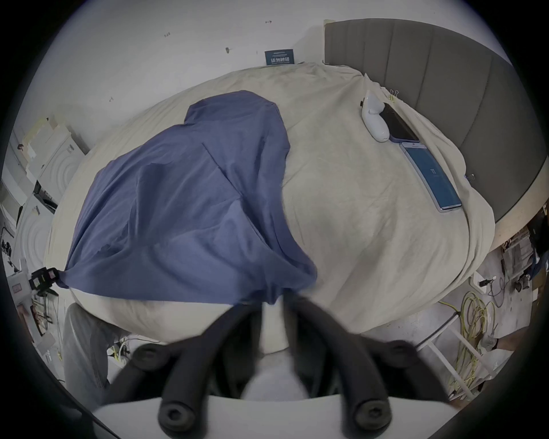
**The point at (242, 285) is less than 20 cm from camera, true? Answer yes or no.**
Yes.

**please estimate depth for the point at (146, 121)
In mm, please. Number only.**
472

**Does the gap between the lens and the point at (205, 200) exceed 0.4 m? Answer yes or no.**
No.

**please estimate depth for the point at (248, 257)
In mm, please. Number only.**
159

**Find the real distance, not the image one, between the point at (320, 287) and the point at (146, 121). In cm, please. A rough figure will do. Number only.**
84

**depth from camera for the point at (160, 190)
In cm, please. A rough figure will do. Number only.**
22

